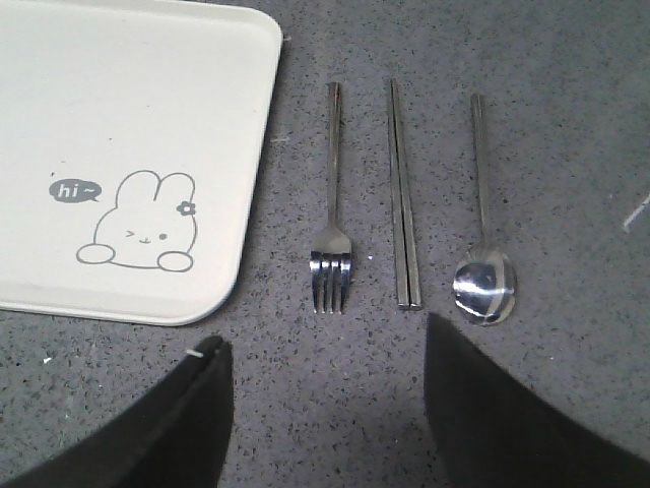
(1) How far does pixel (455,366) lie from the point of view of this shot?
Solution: 9.4 centimeters
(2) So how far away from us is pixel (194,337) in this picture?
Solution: 27.6 centimeters
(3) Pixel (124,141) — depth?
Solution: 34.0 centimeters
